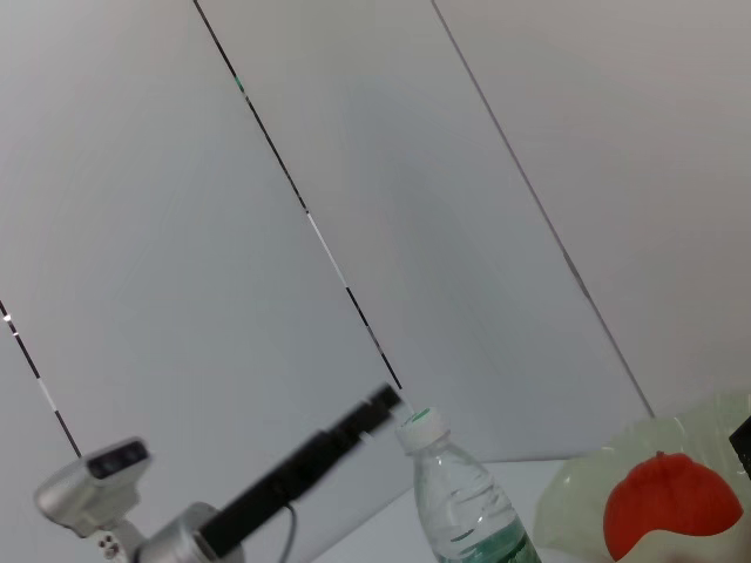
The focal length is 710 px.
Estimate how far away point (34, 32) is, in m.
0.893
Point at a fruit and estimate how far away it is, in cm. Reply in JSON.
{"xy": [671, 503], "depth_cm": 45.5}
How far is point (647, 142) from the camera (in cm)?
55.0
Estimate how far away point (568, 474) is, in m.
0.580
